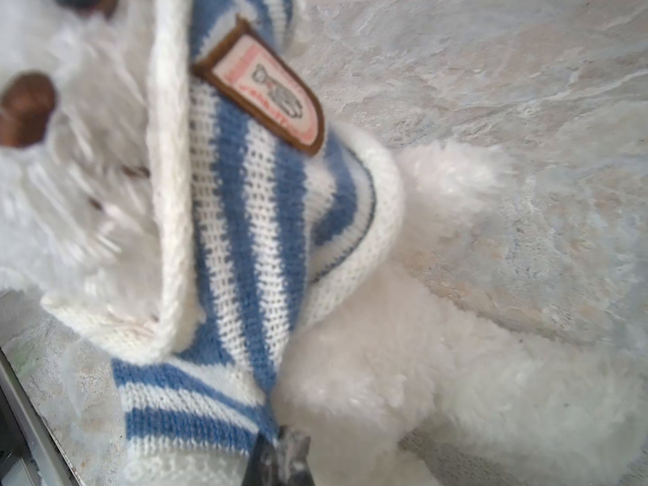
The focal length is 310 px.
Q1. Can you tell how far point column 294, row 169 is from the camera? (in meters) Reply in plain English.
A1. Point column 294, row 169 sits about 0.080 m away.

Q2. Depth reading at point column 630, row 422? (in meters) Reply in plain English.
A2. Maybe 0.187 m.

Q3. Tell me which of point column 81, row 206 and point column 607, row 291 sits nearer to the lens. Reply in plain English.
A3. Point column 81, row 206 is nearer.

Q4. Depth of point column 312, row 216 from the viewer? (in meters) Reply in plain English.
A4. The camera is 0.086 m from point column 312, row 216.

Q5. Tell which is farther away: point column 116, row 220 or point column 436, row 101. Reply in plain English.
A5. The more distant is point column 436, row 101.

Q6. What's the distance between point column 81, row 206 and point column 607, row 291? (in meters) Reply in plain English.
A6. The distance is about 0.295 m.

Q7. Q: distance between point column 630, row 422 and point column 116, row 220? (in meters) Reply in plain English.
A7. Around 0.259 m, point to point.

